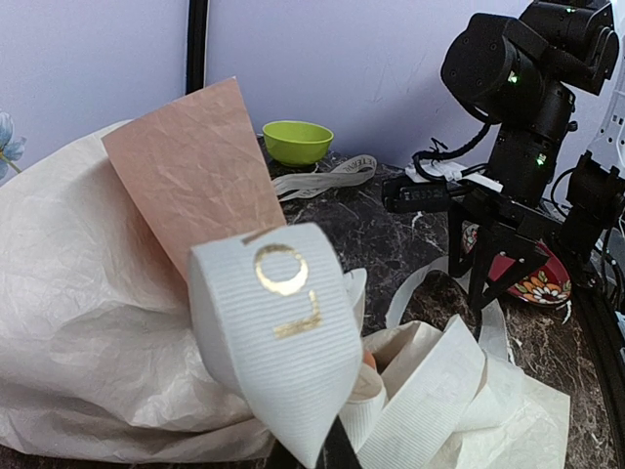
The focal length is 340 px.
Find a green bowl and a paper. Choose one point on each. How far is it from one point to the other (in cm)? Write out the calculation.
Green bowl: pixel (296, 144), depth: about 47.9 cm
Paper: pixel (187, 161), depth: about 10.3 cm
Gap in the image plane: about 11.3 cm
Depth gap = 47.9 - 10.3 = 37.6 cm
Total distance = sqrt(gap in the image plane^2 + depth gap^2) = sqrt(11.3^2 + 37.6^2) = 39.3 cm
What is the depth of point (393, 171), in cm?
56.4
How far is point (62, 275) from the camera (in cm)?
11.5
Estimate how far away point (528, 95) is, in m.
0.179
